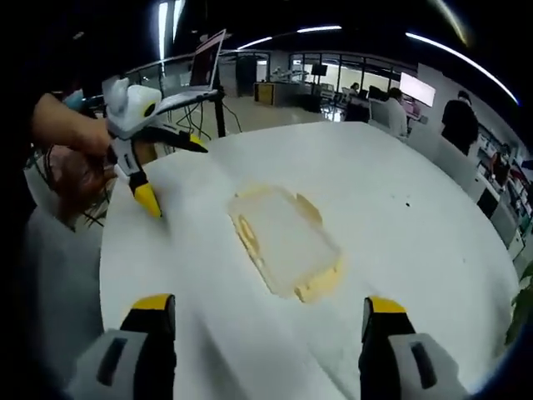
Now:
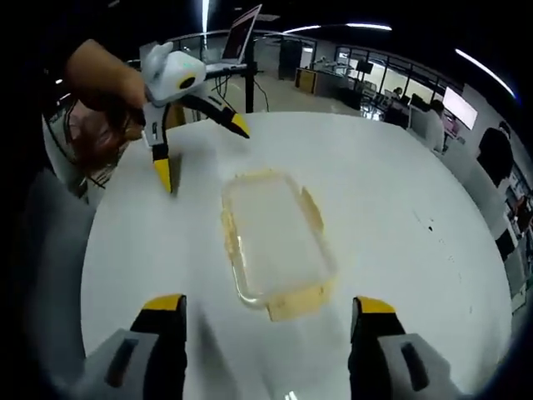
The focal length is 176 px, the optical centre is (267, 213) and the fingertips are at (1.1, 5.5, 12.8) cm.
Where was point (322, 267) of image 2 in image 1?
[329, 252]
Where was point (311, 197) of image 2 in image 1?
[306, 200]
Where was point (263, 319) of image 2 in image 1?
[296, 303]
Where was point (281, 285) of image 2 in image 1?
[301, 273]
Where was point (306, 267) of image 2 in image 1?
[316, 255]
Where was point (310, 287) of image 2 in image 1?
[325, 270]
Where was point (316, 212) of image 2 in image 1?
[314, 210]
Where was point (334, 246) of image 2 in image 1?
[334, 234]
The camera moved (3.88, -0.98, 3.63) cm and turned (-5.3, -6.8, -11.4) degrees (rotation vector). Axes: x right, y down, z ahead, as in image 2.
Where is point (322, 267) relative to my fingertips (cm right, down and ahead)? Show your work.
Same point in image 1: (329, 252)
Lens distortion: small
Corrected for the turn = (329, 252) rotated by (5.3, 6.8, 11.4) degrees = (344, 251)
Parallax in x = 344 - 322 = 22 px
Pixels from centre = 344 - 267 = 77 px
Depth = (focal length × move right - pixels from centre × move ahead) / parallax = (176 × 3.88 - 77 × 3.63) / 22 = (682.88 - 279.51) / 22 = 403.37 / 22 = 18.3 cm
Right of the camera ≈ 6.2 cm
Down from the camera ≈ 5.9 cm
Offset = (right, down, depth) - fingertips = (6.2, 5.9, 18.3) - (1.1, 5.5, 12.8) = (5.1, 0.4, 5.5) cm
Between the fingers? no
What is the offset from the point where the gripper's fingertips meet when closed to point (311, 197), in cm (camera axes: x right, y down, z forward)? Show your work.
Same point in image 1: (306, 200)
Lens distortion: small
Corrected for the turn = (306, 200) rotated by (5.3, 6.8, 11.4) degrees = (333, 193)
Parallax in x = 333 - 311 = 22 px
Pixels from centre = 333 - 267 = 66 px
Depth = (focal length × move right - pixels from centre × move ahead) / parallax = (176 × 3.88 - 66 × 3.63) / 22 = (682.88 - 239.58) / 22 = 443.3 / 22 = 20.2 cm
Right of the camera ≈ 5.1 cm
Down from the camera ≈ -2.0 cm
Offset = (right, down, depth) - fingertips = (5.1, -2.0, 20.2) - (1.1, 5.5, 12.8) = (4.0, -7.5, 7.4) cm
Between the fingers? no
